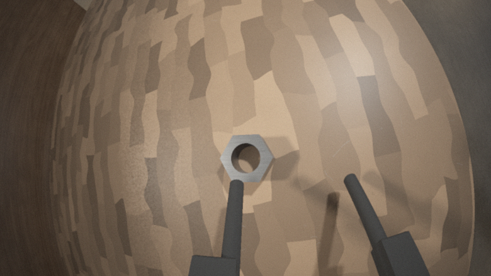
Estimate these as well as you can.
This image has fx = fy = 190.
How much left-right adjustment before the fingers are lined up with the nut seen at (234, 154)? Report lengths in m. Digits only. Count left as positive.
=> +0.039
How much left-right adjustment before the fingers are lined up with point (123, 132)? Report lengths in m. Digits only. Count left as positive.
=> +0.171
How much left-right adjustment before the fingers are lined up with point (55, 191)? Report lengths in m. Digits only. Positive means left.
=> +0.391
